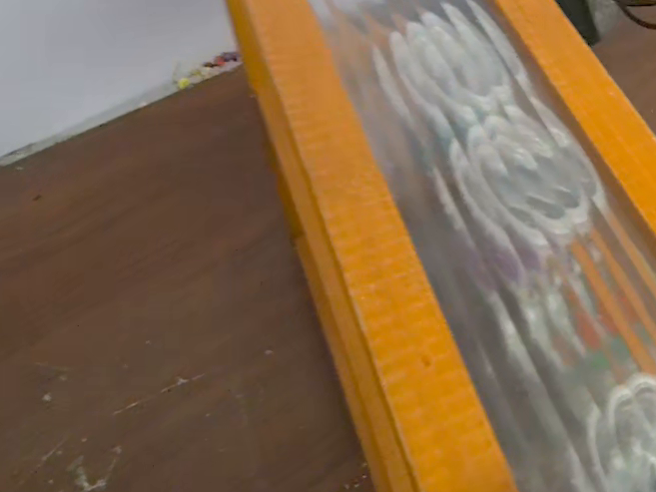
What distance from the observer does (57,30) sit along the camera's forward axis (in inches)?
24.36

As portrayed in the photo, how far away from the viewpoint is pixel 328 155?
20.7cm

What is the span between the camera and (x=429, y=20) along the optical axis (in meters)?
0.247

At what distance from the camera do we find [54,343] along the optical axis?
53.6 cm

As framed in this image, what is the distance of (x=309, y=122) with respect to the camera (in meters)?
0.214

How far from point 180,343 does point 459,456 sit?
38.5cm

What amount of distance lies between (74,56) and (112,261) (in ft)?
0.590

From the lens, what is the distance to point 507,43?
234 mm

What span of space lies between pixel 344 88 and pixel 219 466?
0.304 m

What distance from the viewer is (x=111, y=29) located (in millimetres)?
637

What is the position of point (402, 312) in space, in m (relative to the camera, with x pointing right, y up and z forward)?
(0.020, -0.016, 0.176)

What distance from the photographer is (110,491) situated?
471mm

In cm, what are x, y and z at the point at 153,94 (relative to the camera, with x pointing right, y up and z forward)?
(-14.7, 13.3, 68.7)

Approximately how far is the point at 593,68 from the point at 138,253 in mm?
419

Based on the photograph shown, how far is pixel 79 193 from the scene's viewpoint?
60.9 cm

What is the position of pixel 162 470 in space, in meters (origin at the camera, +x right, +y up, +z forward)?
(-0.090, -0.126, 0.472)
